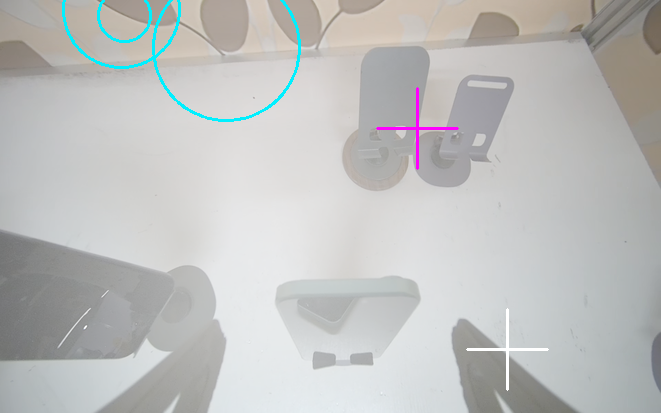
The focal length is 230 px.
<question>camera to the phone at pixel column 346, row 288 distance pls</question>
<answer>107mm</answer>
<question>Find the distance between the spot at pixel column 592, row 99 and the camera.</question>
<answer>372mm</answer>
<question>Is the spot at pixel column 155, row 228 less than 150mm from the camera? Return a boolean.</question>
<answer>False</answer>
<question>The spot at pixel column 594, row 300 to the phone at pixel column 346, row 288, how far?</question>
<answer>366mm</answer>
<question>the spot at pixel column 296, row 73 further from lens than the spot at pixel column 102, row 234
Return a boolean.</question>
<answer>True</answer>
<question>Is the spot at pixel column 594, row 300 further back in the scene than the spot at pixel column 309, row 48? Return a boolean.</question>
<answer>False</answer>
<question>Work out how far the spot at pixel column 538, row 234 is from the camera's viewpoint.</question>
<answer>306mm</answer>
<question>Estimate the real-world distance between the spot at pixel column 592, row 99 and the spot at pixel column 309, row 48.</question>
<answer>468mm</answer>
